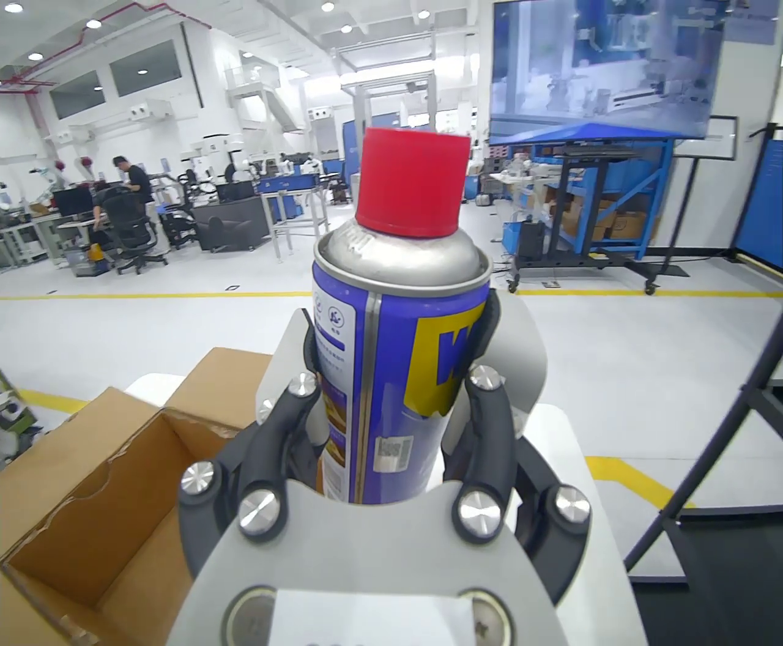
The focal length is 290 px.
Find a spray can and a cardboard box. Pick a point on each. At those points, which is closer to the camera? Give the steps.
Spray can: pixel (400, 283), depth ≈ 8.4 cm
Cardboard box: pixel (93, 561), depth ≈ 31.4 cm
Depths: 8.4 < 31.4
Answer: spray can
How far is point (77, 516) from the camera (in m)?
0.31
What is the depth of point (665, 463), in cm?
98.2
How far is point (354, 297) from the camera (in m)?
0.09
